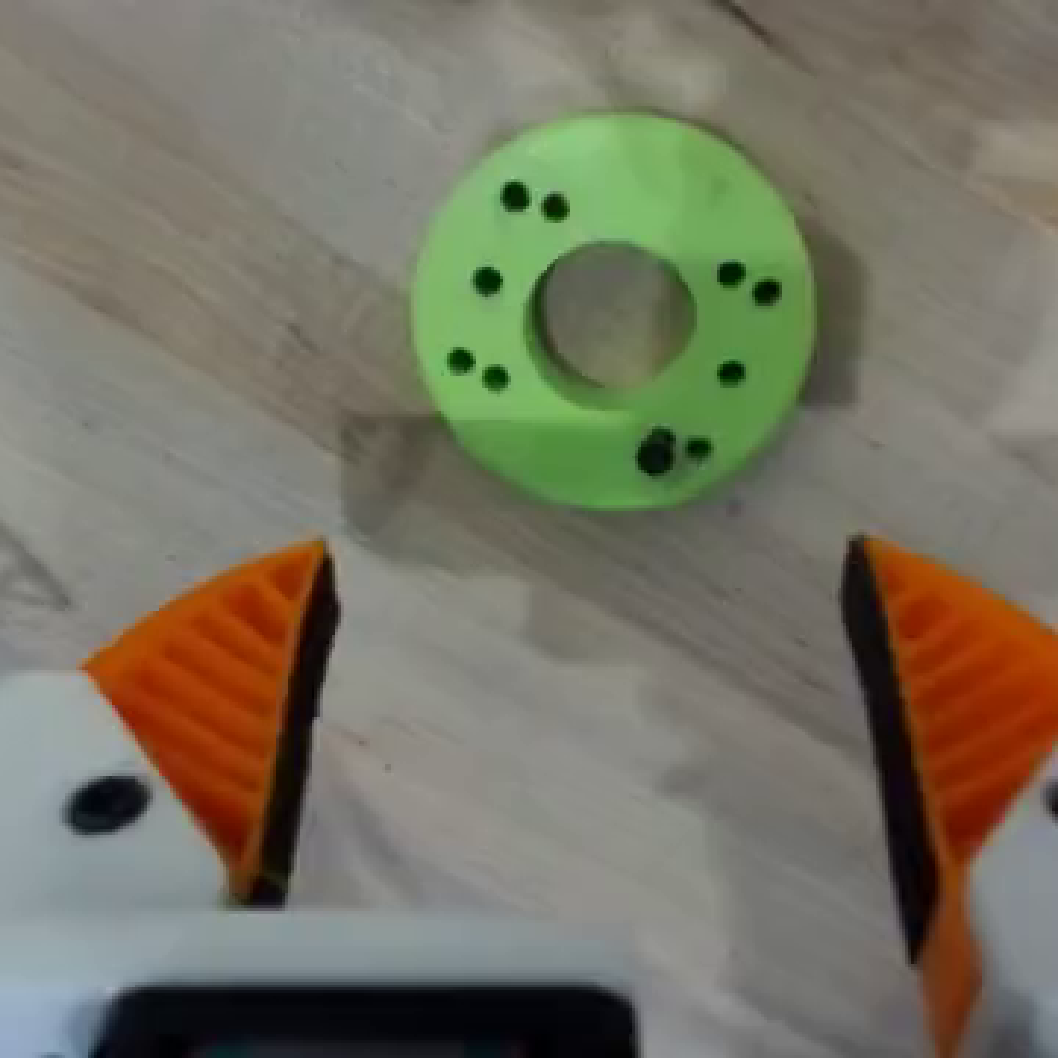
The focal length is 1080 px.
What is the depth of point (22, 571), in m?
0.292
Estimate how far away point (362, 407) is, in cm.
26.6
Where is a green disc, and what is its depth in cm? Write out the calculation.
Pixel: (606, 177)
Endpoints: (415, 312), (815, 312)
Apparent span = 815 - 415 = 400 px
Physical span: about 8.7 cm
Distance = focal length * physical span / apparent span = 1080 * 8.7 / 400 = 23.5 cm
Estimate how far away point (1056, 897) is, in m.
0.102
